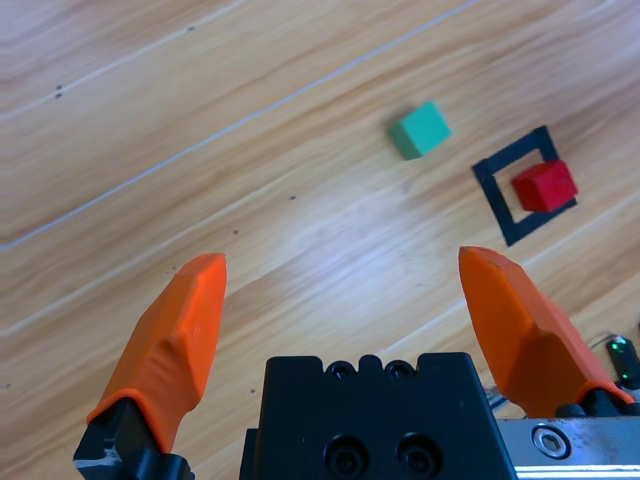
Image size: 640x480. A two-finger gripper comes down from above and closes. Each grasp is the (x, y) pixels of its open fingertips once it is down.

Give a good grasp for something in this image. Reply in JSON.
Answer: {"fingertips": [[522, 157], [549, 217]]}

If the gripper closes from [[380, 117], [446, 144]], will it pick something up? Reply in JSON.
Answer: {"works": true}

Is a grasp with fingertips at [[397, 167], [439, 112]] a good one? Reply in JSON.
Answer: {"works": true}

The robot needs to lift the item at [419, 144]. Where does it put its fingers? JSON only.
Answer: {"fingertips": [[395, 112], [431, 155]]}

